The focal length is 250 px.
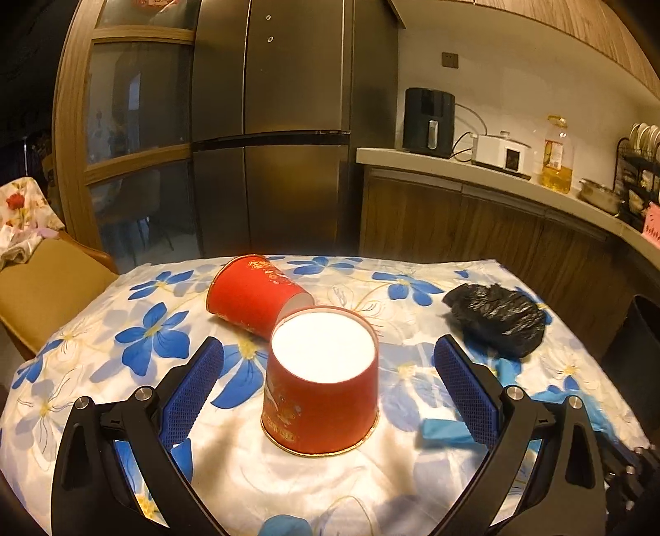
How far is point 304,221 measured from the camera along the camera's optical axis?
800mm

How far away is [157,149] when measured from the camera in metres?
0.81

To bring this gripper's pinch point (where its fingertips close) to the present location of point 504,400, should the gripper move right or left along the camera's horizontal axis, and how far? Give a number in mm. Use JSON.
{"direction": "right", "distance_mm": 58}

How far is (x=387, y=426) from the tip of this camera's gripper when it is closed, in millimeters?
87

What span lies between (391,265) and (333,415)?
321 mm

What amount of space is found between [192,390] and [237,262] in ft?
0.56

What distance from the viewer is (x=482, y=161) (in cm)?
79.2

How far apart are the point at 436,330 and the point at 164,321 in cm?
28.9

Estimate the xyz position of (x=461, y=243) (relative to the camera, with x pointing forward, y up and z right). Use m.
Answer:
(0.724, 0.083, 0.419)

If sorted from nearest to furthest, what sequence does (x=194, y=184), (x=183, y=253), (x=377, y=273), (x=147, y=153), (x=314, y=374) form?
(x=314, y=374) → (x=377, y=273) → (x=147, y=153) → (x=194, y=184) → (x=183, y=253)

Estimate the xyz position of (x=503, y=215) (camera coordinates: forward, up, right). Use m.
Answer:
(0.624, 0.162, 0.527)

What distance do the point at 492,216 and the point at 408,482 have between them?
753 mm

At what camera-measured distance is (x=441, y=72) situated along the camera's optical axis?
0.88 m

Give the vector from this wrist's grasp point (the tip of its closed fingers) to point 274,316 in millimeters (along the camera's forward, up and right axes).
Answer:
(63, -2, -42)

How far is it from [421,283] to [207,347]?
309 millimetres

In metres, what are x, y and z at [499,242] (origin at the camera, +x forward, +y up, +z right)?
(0.660, 0.086, 0.533)

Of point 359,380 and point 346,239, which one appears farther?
point 346,239

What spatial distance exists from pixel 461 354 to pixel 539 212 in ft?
2.56

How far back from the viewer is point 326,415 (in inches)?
4.22

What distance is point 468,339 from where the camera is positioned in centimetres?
22.6

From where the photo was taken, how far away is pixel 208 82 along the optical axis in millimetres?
709

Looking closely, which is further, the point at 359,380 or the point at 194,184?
the point at 194,184

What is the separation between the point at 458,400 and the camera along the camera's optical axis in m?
0.08

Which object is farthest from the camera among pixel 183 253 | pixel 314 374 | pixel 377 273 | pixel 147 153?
pixel 183 253

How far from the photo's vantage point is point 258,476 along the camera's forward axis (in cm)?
11.1

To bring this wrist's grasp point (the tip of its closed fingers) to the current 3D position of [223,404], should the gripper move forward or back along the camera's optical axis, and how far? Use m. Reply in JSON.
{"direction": "forward", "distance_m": 0.025}
